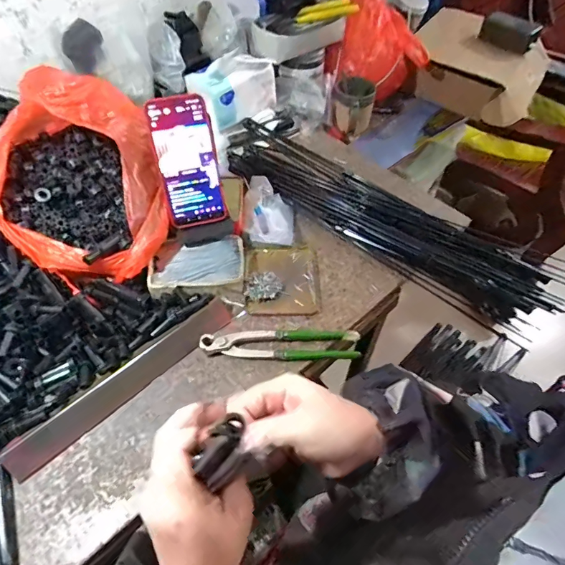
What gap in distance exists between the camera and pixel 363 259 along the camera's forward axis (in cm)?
62.1

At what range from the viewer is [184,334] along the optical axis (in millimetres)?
534

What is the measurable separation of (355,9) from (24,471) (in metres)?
0.96

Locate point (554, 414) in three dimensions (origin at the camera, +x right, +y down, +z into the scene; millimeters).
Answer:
(212, 103, 315)

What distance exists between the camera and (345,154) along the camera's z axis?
75.2 cm

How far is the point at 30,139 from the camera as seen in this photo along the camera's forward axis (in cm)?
57.3

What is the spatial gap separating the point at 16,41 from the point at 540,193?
1.47m

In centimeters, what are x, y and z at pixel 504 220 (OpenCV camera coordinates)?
(88.3, -24.7, 160.7)

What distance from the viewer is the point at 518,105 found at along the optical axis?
1288 millimetres

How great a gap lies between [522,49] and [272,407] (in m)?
1.16

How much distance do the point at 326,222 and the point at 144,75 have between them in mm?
407

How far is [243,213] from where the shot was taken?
637 millimetres

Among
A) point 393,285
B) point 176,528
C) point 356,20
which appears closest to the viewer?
point 176,528

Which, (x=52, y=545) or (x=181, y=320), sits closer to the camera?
(x=52, y=545)

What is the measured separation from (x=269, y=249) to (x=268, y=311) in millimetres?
121

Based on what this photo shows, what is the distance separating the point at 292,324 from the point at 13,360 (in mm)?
333

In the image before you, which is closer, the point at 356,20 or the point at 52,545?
the point at 52,545

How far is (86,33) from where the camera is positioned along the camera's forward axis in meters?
0.60

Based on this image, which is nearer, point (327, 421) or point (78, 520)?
point (327, 421)

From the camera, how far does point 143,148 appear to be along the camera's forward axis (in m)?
0.54

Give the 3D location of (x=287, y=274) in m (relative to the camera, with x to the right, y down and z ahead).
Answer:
(0.007, -0.012, 0.606)

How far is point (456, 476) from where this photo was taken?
30.2cm

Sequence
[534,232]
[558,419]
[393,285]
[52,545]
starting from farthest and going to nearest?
[534,232], [393,285], [52,545], [558,419]
